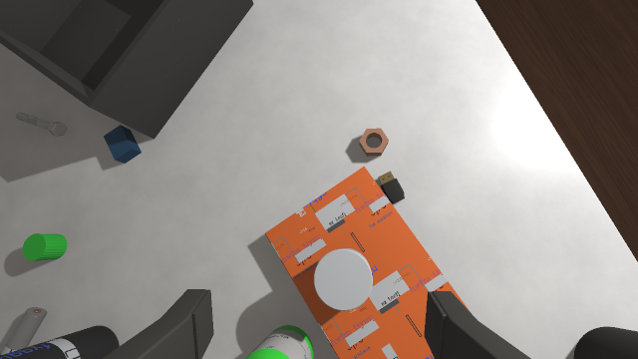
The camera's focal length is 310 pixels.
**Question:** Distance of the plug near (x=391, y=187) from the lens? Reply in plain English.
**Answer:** That's 30.5 centimetres.

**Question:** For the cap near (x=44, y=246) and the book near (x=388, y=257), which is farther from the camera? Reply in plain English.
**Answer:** The cap, it's more distant.

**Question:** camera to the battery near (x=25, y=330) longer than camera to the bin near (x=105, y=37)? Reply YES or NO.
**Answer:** NO

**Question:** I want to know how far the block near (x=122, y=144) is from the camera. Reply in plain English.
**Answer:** Roughly 34.9 centimetres.

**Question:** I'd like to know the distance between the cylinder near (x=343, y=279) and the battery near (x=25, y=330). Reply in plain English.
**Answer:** Approximately 34.4 centimetres.

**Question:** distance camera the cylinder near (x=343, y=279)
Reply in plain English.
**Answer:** Maybe 24.1 centimetres.

